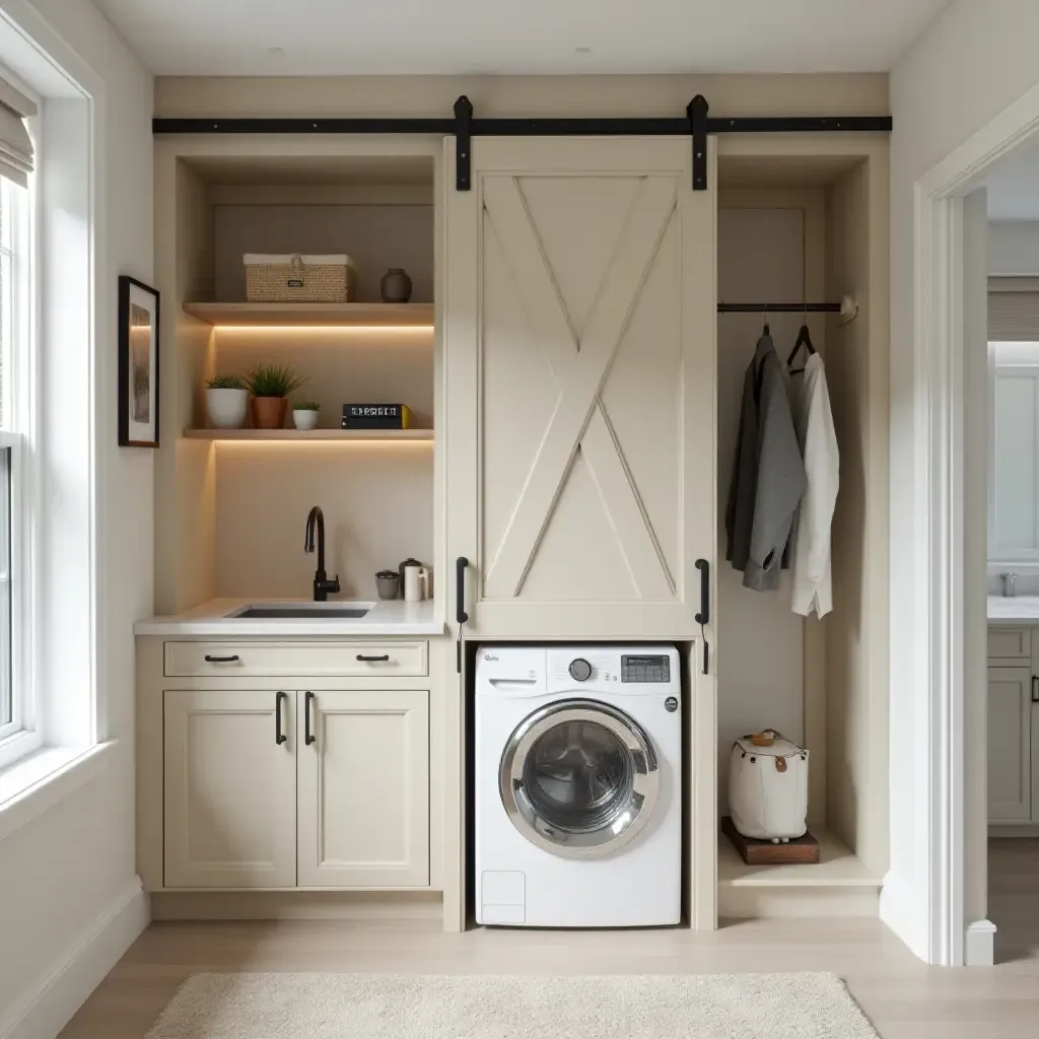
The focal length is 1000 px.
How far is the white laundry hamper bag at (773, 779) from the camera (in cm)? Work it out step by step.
Opposite edges: (770, 730), (771, 842)
True size ≈ 36.6 cm
Apparent size = √((771 − 770)² + (842 − 730)²) = 112 px
Distance = focal length × true size / apparent size = 1000 × 36.6 / 112 = 326.8 cm
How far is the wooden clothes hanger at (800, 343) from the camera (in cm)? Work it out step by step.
Opposite edges: (807, 326), (789, 370)
True size ≈ 16.7 cm
Apparent size = √((807 − 789)² + (370 − 326)²) = 48 px
Distance = focal length × true size / apparent size = 1000 × 16.7 / 48 = 347.9 cm
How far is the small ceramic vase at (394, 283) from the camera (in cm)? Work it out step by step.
Opposite edges: (396, 267), (396, 303)
True size ≈ 12.4 cm
Apparent size = 303 − 267 = 36 px
Distance = focal length × true size / apparent size = 1000 × 12.4 / 36 = 344.4 cm
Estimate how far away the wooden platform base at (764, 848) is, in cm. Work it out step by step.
Opposite edges: (721, 831), (819, 850)
True size ≈ 32.6 cm
Apparent size = √((819 − 721)² + (850 − 831)²) = 100 px
Distance = focal length × true size / apparent size = 1000 × 32.6 / 100 = 326.0 cm
